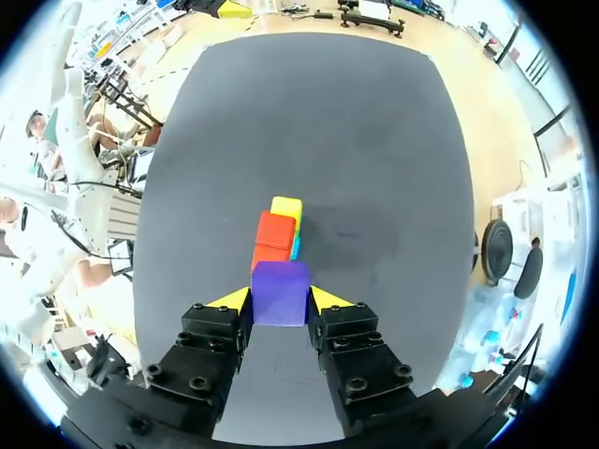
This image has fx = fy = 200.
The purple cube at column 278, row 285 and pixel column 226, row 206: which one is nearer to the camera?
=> The purple cube at column 278, row 285 is in front.
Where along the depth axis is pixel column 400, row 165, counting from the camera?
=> Close to 28.0cm.
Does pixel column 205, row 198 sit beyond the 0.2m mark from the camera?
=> Yep.
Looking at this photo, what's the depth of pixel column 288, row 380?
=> It's about 26.0cm away.
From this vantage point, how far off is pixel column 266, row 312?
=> About 9.2cm from the camera.
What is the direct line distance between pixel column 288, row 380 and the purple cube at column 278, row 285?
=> Looks like 30.4cm.
